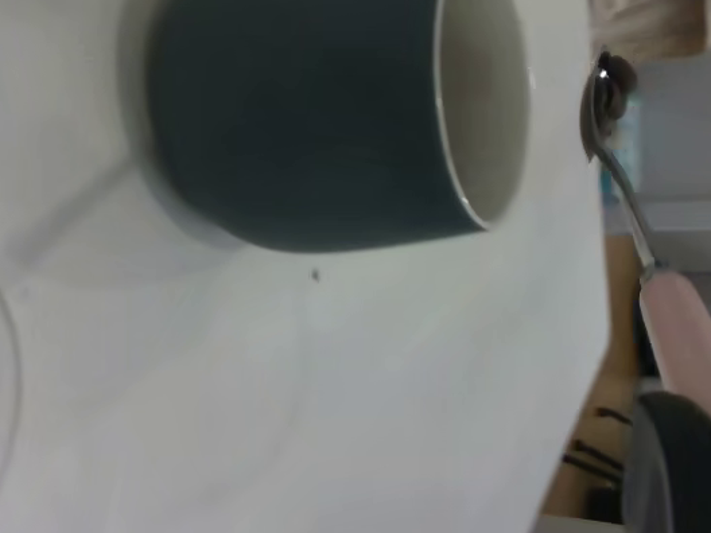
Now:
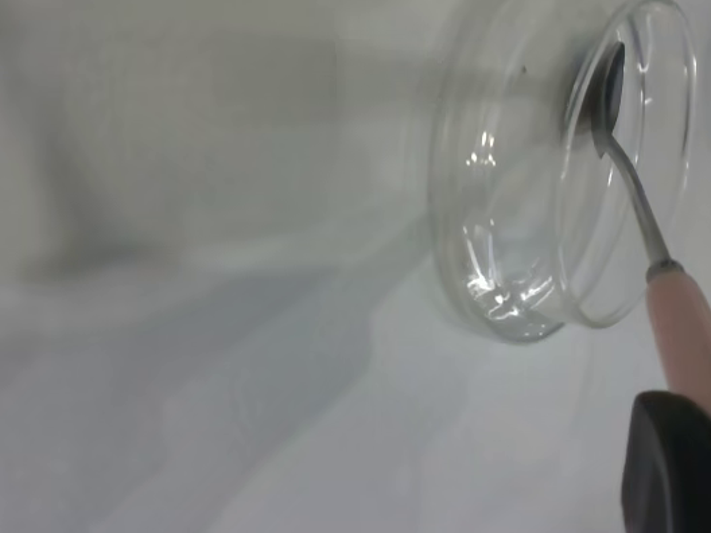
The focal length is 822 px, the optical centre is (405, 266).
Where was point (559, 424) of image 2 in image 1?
out of view
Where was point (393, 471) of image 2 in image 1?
out of view
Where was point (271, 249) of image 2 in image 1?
out of view
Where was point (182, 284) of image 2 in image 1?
out of view
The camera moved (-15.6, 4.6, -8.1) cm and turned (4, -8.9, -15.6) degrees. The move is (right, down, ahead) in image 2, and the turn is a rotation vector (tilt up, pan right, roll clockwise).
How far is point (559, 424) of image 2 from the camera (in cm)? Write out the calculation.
Match in image 1: out of view, so can't triangulate
Estimated depth ≈ 26.7 cm
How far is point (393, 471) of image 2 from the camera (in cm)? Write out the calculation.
Match in image 1: out of view, so can't triangulate
Estimated depth ≈ 19.4 cm
